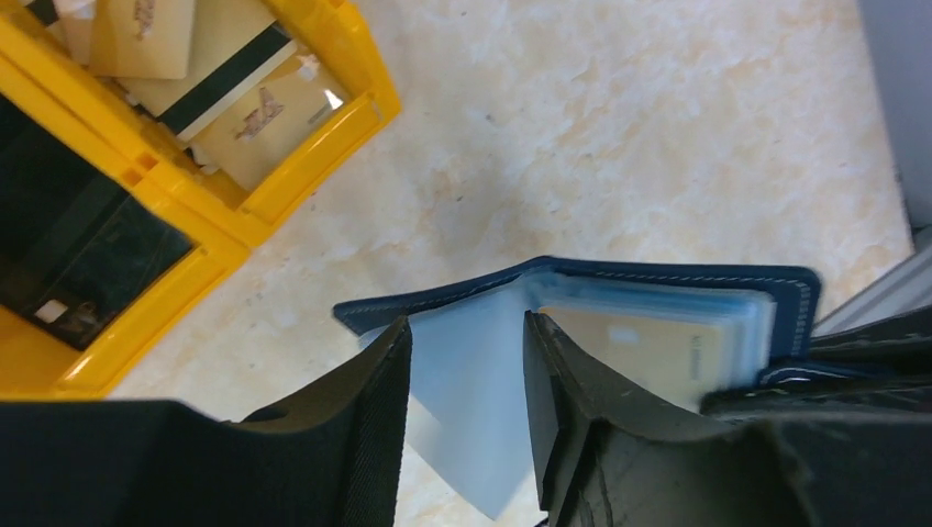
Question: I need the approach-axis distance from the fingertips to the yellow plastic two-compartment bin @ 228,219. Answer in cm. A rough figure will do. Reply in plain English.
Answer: In the gripper's forward direction, the gap from the tips to the yellow plastic two-compartment bin @ 228,219 measures 9 centimetres.

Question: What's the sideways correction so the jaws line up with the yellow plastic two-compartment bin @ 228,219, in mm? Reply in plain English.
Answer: To line the gripper up with the yellow plastic two-compartment bin @ 228,219, it needs to move 123 millimetres left.

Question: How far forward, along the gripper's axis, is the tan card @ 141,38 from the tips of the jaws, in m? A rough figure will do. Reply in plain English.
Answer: Moving straight along its axis, the tool tip reaches the level of the tan card @ 141,38 after 0.16 metres.

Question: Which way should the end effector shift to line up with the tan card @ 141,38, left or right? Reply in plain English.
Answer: With respect to the fingers, the tan card @ 141,38 is located on the left.

